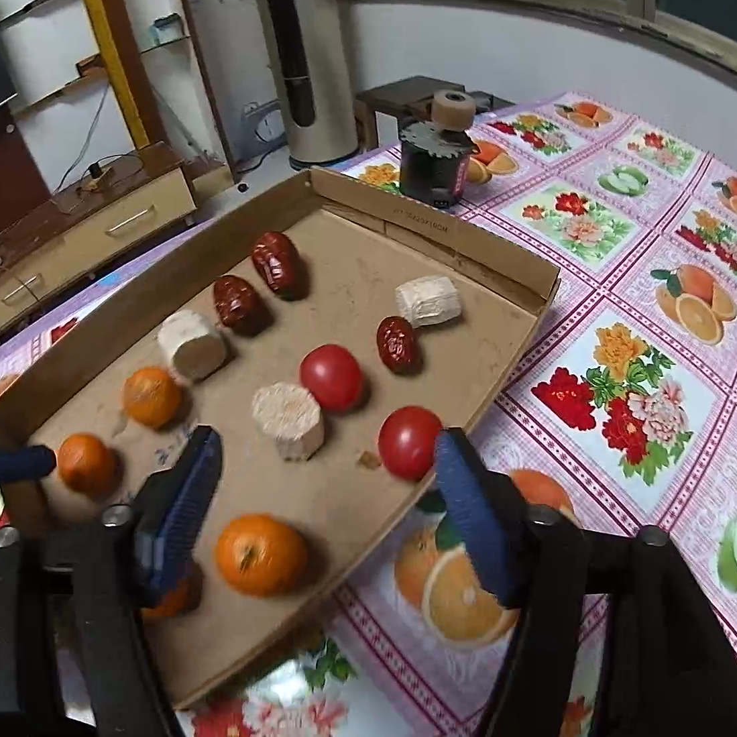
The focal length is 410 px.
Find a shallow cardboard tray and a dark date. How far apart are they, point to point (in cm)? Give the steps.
Shallow cardboard tray: pixel (362, 239), depth ≈ 29.5 cm
Dark date: pixel (395, 338), depth ≈ 21.0 cm
Offset across the image ≈ 7.1 cm
Depth offset = 29.5 - 21.0 = 8.5 cm
Distance = sqrt(offset across the image^2 + depth offset^2) = sqrt(7.1^2 + 8.5^2) = 11.1 cm
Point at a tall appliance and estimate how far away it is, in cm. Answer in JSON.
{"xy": [299, 87], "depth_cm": 164.0}
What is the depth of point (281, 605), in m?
0.146
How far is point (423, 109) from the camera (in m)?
1.203
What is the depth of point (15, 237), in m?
1.455
